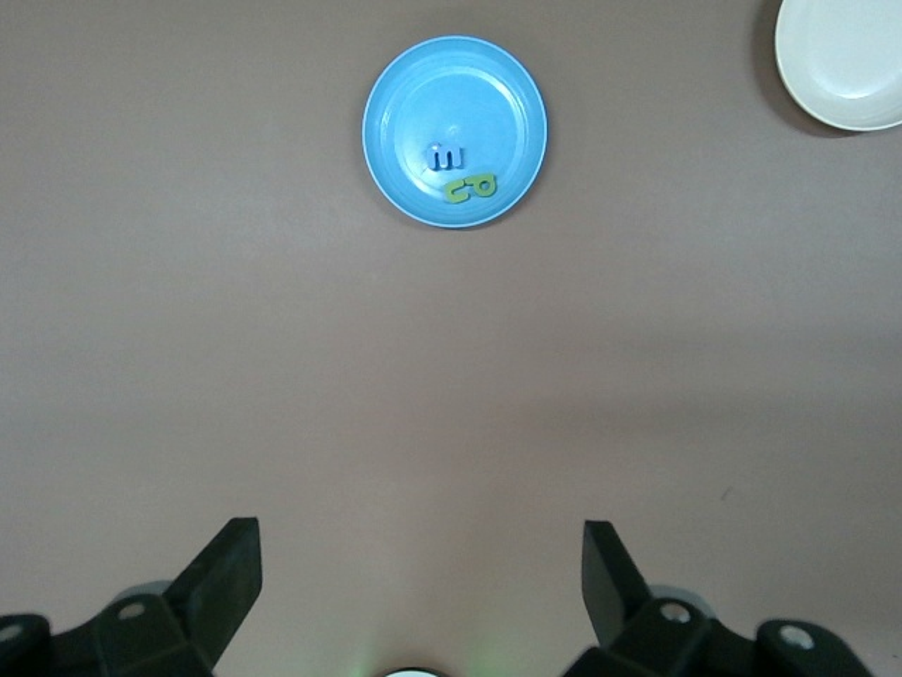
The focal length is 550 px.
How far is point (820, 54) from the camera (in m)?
0.577
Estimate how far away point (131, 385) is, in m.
0.665
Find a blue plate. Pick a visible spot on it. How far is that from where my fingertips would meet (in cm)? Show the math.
Where the fingertips would meet: at (421, 551), depth ≈ 16.4 cm
Blue plate: at (455, 120), depth ≈ 60.2 cm
Forward = object depth − fingertip depth = 60.2 − 16.4 = 43.8 cm
Right of the fingertips ≈ 1.1 cm
Down from the fingertips ≈ -31.0 cm
Distance = √(forward² + right² + down²) = √(43.8² + 1.1² + (-31.0)²) = 53.7 cm
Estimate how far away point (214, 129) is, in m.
0.617
